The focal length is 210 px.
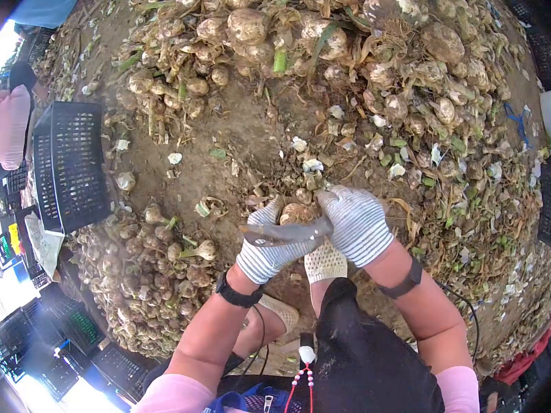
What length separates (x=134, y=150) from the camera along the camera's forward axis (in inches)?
20.75

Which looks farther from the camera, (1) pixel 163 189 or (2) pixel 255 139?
(1) pixel 163 189

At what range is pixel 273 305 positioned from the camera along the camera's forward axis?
0.50 m

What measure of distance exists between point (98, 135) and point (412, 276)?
92.9 centimetres

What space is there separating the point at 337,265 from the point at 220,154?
1.183ft

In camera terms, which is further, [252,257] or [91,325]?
[91,325]

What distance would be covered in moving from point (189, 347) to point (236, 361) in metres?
0.22

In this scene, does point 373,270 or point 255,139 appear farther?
point 255,139

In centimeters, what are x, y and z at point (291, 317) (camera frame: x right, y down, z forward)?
(4.2, 28.8, 49.2)

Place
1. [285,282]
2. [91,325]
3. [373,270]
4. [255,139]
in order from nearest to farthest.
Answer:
[373,270] < [255,139] < [285,282] < [91,325]

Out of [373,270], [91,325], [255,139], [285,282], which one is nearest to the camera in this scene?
[373,270]

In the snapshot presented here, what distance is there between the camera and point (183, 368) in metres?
0.23

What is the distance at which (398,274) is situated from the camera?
0.763 feet

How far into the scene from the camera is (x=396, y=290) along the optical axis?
0.24 meters

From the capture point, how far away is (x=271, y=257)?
249 millimetres

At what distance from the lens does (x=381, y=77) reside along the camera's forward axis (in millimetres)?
242

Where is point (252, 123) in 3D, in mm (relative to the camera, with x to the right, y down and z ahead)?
(-51, -182, 435)

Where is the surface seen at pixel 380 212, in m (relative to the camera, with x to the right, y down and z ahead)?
(0.136, 0.008, 0.252)

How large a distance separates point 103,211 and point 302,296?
2.370ft

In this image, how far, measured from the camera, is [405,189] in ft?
1.32

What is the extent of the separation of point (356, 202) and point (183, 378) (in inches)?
12.70

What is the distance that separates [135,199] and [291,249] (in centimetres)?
57.3

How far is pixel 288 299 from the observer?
531 millimetres
